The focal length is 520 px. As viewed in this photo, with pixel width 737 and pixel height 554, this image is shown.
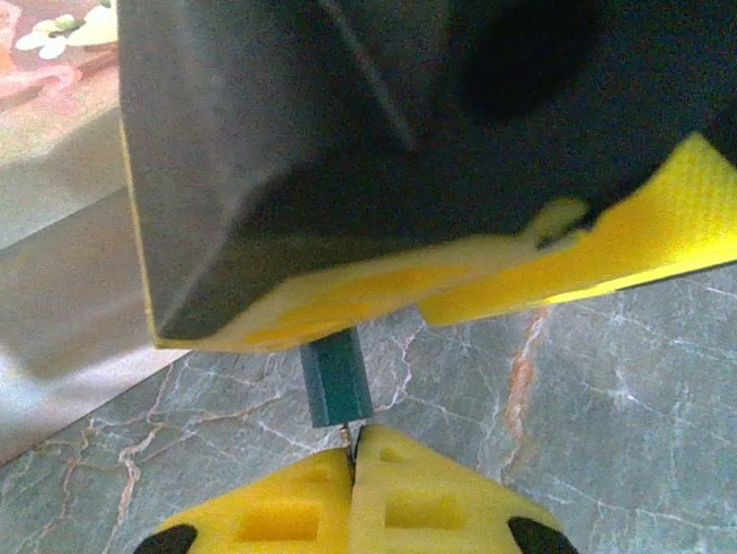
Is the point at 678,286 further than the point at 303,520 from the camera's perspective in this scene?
Yes

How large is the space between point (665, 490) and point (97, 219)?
136 millimetres

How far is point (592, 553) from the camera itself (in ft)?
0.39

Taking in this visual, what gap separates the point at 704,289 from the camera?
0.475 ft

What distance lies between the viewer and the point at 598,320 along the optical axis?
0.14 metres

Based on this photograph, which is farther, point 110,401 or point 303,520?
point 110,401

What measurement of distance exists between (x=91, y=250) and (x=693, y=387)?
14.4 centimetres

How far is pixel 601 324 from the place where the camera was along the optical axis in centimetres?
14.3

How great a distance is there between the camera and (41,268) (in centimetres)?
9.4

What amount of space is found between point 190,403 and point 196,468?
18mm

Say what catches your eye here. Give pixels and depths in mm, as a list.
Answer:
- padlock (333, 381): 93 mm

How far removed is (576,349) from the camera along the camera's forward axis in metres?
0.14

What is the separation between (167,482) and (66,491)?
0.03m

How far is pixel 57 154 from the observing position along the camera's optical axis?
0.257ft

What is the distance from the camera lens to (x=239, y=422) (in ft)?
0.46

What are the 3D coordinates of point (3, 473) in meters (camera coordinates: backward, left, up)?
(-0.140, 0.102, -0.055)

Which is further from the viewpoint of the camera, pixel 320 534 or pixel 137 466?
pixel 137 466

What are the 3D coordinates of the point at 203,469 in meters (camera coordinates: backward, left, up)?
(-0.135, 0.044, -0.051)
